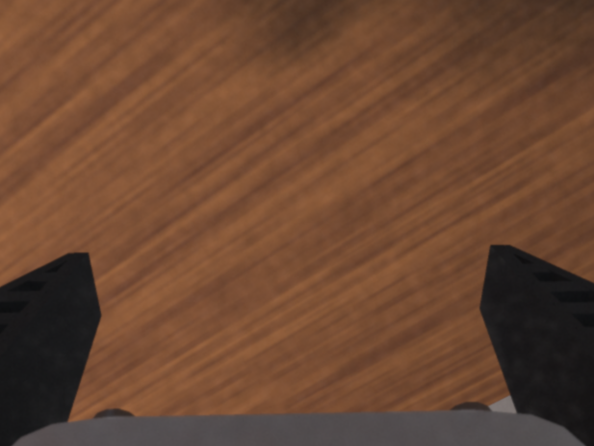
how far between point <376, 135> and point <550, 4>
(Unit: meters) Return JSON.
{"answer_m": 0.065}
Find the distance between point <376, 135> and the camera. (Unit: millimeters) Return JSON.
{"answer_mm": 199}
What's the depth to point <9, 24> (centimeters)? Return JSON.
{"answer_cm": 17.7}
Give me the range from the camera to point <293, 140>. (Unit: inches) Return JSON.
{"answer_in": 7.8}
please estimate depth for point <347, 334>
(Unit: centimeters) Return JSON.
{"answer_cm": 23.8}
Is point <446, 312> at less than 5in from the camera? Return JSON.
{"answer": false}
